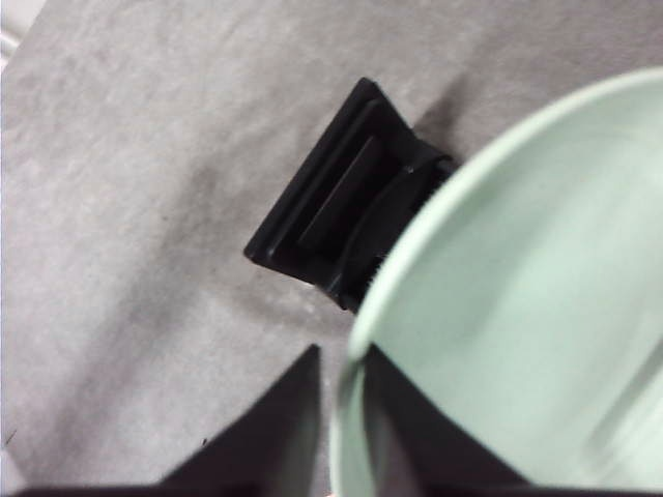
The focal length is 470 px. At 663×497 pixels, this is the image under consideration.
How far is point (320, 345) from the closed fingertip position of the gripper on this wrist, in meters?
0.190

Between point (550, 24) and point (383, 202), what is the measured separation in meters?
0.150

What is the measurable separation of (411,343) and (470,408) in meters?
0.039

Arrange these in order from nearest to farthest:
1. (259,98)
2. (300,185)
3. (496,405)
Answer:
(496,405), (300,185), (259,98)

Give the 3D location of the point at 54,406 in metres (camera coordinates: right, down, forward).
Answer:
(-0.243, 0.136, 0.399)

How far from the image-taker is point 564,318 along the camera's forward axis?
0.550ft

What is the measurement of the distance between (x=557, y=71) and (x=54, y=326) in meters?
0.445

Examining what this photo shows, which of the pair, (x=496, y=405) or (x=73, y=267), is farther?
(x=73, y=267)

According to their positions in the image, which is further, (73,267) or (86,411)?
(73,267)

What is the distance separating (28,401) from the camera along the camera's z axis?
0.413 metres

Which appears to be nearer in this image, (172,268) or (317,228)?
(317,228)

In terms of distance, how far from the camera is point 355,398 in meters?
0.122

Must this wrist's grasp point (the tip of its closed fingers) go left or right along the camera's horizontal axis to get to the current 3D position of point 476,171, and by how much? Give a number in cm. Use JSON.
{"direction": "right", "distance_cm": 3.7}

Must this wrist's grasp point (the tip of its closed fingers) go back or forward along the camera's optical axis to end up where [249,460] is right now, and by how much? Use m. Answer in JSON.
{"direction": "back", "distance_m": 0.051}

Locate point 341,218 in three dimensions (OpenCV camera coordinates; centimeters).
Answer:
(0.1, -1.7, 28.2)

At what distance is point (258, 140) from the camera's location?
1.204ft

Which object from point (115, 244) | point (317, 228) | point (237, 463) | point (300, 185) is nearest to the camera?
point (237, 463)

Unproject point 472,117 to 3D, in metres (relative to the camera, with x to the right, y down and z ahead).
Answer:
(0.085, -0.083, 0.298)

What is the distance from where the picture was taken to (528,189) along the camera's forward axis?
143 millimetres

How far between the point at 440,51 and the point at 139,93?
28.0 centimetres

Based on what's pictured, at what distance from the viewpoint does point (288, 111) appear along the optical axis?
1.183 ft

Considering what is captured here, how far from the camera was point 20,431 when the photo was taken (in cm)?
41.0

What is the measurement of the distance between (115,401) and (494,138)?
34.3 centimetres

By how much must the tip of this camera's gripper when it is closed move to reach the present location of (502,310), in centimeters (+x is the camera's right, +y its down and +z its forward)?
(5.4, -0.8, 3.4)

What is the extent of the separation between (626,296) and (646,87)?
7.7cm

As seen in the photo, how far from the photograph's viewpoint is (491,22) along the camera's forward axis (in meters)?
0.307

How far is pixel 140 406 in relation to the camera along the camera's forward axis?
1.185 ft
